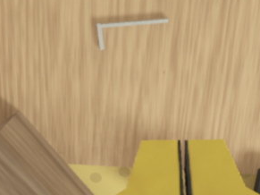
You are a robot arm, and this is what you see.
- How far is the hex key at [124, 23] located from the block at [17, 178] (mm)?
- The 3D distance between the hex key at [124, 23] and the block at [17, 178] comes to 120 mm.
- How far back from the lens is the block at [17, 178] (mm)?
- The block at [17, 178] sits 260 mm from the camera.
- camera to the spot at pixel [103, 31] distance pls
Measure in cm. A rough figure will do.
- The spot at pixel [103, 31] appears at a camera distance of 27 cm.
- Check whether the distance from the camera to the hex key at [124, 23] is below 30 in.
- Yes
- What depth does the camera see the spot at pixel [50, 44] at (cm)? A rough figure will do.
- The spot at pixel [50, 44] lies at roughly 27 cm from the camera.
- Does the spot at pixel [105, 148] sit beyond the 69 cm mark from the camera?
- No
